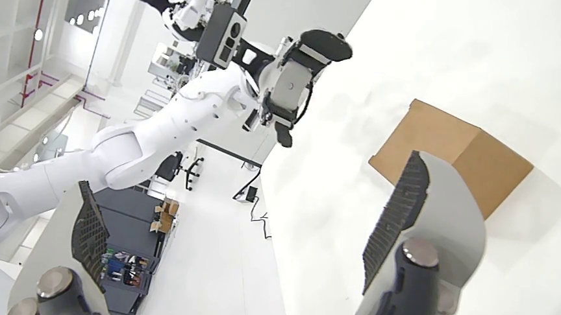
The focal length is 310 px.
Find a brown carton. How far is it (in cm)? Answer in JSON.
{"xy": [491, 169], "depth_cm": 25.1}
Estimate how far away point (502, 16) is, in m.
0.339
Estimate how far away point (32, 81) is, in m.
5.764
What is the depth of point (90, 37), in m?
5.709
